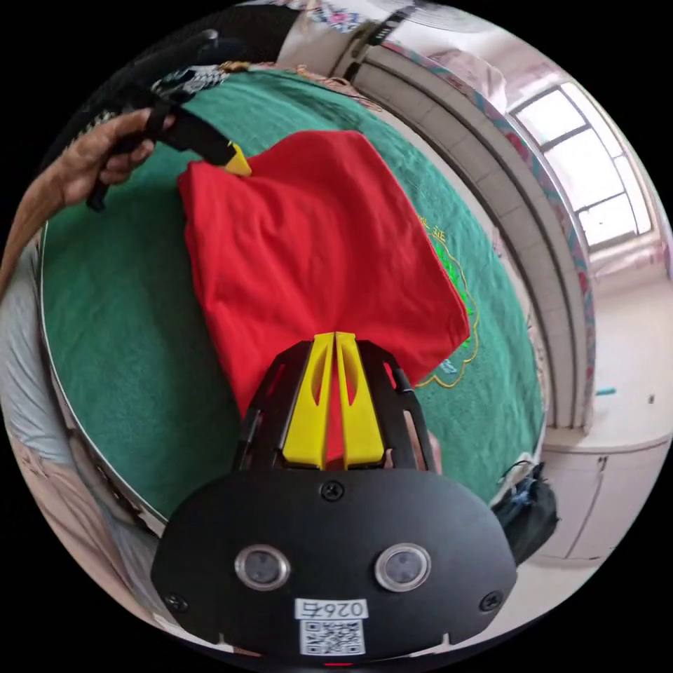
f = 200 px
<question>The surface at (487, 198) or the surface at (200, 465), which one's closer?</question>
<answer>The surface at (200, 465) is closer to the camera.</answer>
<question>Quick sanity check: the surface at (493, 204) more than 60 in out from the camera?</question>
<answer>no</answer>
<question>The surface at (456, 280) closer than the surface at (467, 214)?</question>
<answer>yes</answer>
<question>Tell me how far into the scene the surface at (498, 440) sits, measured from the camera. I need it in inches.</question>
<answer>The depth is 13.3 in.</answer>
<question>What is the direct line distance between the surface at (487, 198) and the surface at (498, 440) in inches?</question>
<answer>approx 50.3 in</answer>
<question>Measure the straight-line distance from the surface at (456, 280) to the surface at (386, 417). I need it in inches.</question>
<answer>About 14.1 in, straight-line.</answer>
<question>From the camera, how far is the surface at (386, 417) in inches?</question>
<answer>It's roughly 2.9 in from the lens.</answer>
